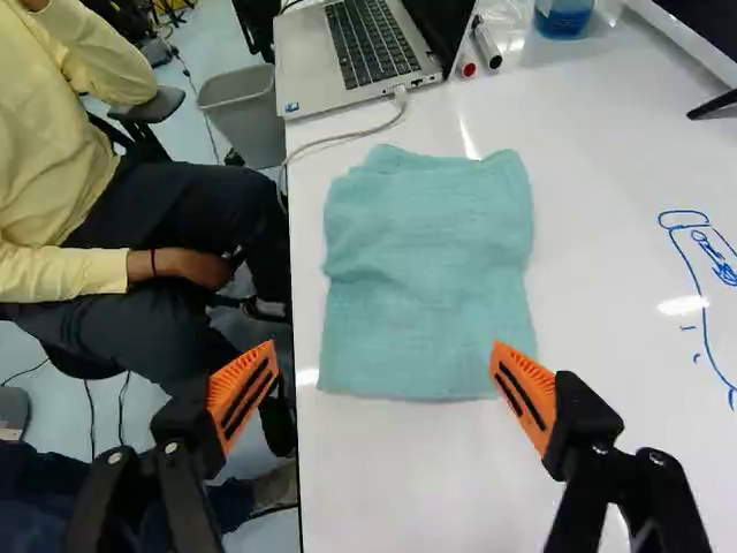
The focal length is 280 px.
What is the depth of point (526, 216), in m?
0.229
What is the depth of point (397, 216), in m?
0.246
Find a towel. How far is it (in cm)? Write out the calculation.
Location: (425, 278)
Opposite edges: (323, 270), (524, 276)
Size in the image = sqrt((524 - 323)^2 + (276 - 270)^2) = 201 px
True size: about 16.3 cm
Distance = focal length * true size / size in the image = 280 * 16.3 / 201 = 22.7 cm
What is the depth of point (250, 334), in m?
1.085
